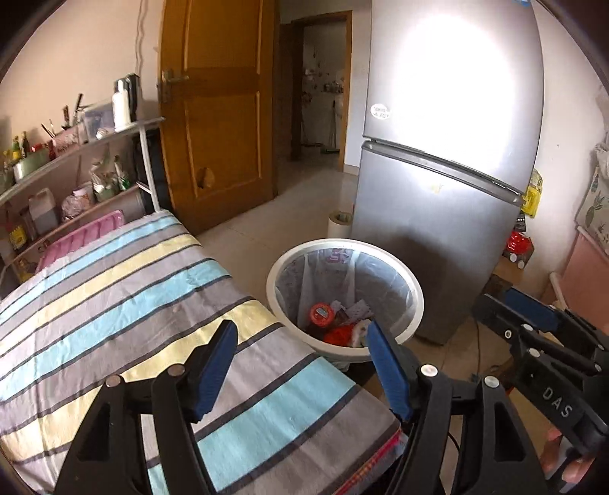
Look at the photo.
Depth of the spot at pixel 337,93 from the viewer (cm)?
294.5

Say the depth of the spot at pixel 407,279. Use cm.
36.9

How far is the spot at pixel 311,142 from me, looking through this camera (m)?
3.085

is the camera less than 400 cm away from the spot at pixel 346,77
yes

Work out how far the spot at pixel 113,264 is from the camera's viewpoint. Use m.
0.303

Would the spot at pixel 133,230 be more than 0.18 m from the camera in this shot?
yes

